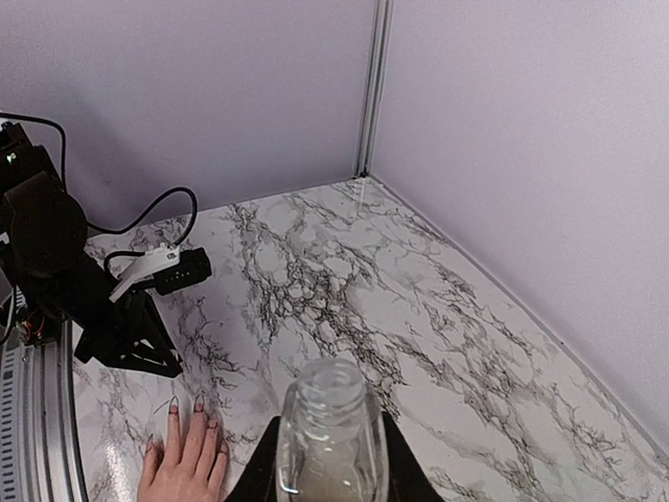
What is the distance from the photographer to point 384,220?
2.469 feet

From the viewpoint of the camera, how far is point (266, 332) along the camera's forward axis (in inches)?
19.75

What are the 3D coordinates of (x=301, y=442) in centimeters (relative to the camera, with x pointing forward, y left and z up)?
(7.6, 0.6, -4.6)

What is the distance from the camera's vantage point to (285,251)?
0.645m

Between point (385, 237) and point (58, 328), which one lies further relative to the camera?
point (385, 237)

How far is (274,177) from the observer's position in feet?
2.760

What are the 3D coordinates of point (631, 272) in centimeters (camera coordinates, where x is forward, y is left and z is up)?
(39.7, -45.1, -3.6)

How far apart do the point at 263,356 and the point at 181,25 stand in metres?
0.592

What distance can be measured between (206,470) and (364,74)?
836 millimetres

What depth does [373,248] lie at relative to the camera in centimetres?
67.2

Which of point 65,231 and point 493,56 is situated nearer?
point 65,231

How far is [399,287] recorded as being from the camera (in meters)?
0.596

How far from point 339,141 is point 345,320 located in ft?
1.660

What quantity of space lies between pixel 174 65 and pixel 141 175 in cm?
23.4

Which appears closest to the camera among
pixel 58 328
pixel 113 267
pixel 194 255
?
pixel 194 255

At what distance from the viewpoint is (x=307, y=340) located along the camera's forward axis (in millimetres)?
495

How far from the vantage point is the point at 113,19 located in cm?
47.5
